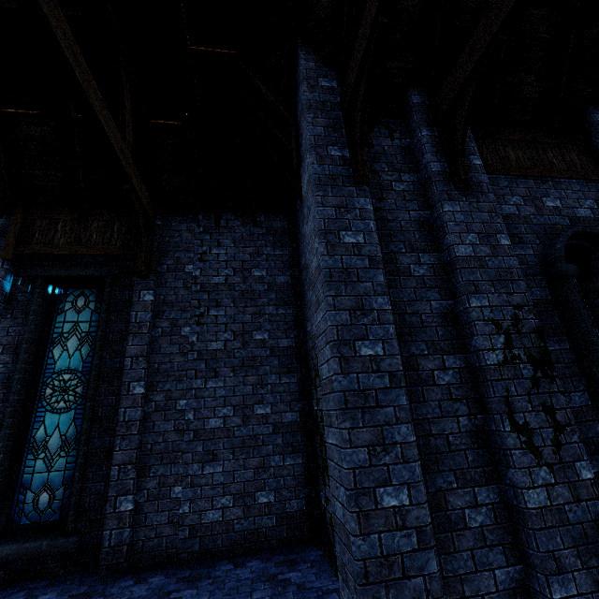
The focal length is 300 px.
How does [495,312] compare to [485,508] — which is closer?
[485,508]

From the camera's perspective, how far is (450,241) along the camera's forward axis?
14.0ft

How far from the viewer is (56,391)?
6105 millimetres

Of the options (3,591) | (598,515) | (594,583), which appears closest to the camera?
(594,583)

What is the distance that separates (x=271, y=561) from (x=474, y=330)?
4.88 meters

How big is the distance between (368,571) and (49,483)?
19.9 ft

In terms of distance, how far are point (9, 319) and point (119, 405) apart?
3070 millimetres

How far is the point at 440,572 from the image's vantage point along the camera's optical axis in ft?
9.36

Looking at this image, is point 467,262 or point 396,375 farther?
point 467,262

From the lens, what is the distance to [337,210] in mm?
4117

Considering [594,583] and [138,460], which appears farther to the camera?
[138,460]

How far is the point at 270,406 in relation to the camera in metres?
6.20

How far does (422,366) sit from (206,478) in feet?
14.8

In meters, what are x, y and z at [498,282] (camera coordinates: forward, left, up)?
(4.09, -2.72, 0.24)

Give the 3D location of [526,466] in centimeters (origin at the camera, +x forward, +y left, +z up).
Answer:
(328, -249, -183)

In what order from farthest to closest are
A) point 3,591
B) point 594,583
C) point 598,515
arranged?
1. point 3,591
2. point 598,515
3. point 594,583

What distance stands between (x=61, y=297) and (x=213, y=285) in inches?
134

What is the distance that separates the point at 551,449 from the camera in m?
3.39

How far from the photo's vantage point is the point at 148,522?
5.24m

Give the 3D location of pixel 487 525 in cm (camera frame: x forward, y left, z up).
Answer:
(328, -206, -248)

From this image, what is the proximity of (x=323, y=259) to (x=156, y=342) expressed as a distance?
4.38 metres

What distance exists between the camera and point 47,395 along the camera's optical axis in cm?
606

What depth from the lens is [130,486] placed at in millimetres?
5328
